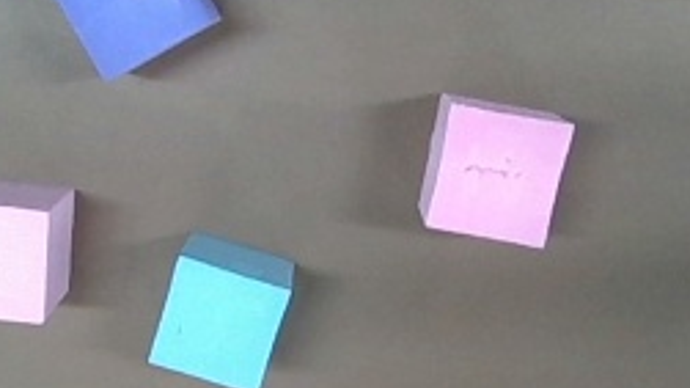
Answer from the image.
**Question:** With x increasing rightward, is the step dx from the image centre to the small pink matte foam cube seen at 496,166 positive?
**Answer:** Yes

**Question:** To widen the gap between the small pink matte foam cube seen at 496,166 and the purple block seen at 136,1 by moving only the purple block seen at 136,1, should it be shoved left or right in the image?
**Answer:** Left

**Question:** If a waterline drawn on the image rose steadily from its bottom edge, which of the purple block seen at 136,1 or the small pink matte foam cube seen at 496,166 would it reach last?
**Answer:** The purple block

